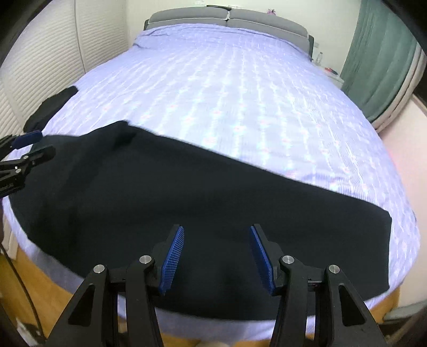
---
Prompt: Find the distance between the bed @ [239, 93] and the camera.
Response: 419 mm

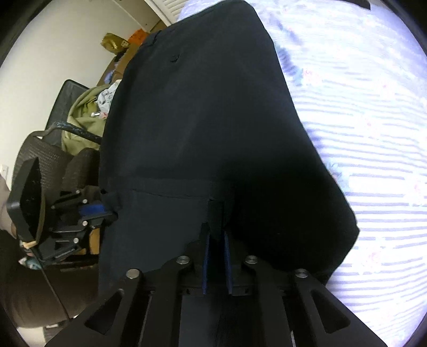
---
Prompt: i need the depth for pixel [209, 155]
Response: 121 mm

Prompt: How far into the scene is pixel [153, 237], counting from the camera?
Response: 138 mm

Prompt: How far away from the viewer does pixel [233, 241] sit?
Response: 94 mm

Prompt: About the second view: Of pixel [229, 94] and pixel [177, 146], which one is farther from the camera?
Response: Pixel [177, 146]

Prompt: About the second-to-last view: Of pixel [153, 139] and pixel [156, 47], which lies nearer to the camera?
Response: Pixel [153, 139]

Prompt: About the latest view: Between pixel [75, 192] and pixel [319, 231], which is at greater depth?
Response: Pixel [75, 192]

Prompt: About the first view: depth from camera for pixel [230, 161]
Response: 280 mm

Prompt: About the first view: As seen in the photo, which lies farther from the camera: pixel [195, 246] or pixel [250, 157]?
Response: Pixel [250, 157]

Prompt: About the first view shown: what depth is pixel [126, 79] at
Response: 470 mm

